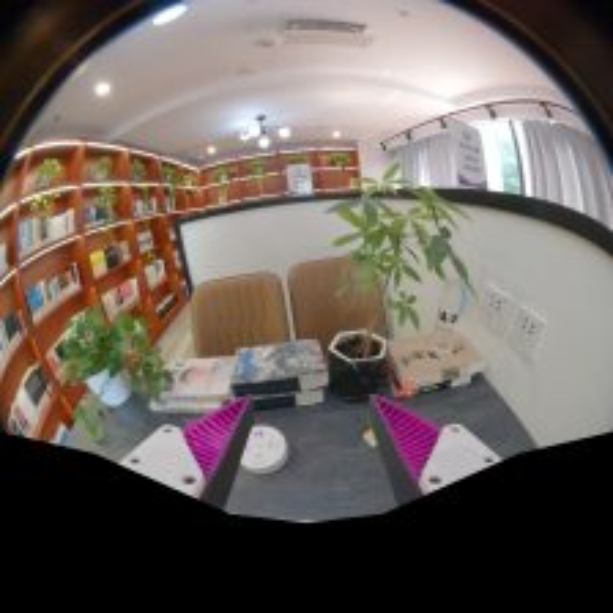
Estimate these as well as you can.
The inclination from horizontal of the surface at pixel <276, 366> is 1°.
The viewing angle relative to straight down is 64°.
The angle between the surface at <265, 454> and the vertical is 88°.
